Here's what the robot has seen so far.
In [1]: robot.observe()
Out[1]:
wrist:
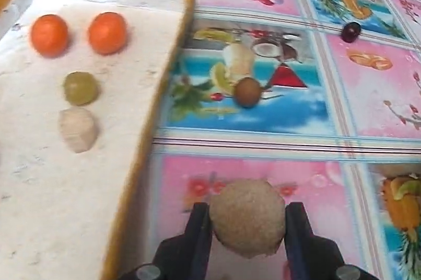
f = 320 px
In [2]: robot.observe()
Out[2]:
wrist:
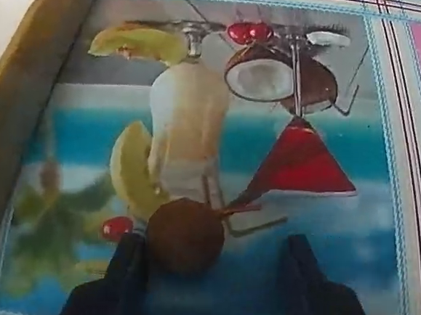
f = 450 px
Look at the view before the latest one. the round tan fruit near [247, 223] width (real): 1.1 in
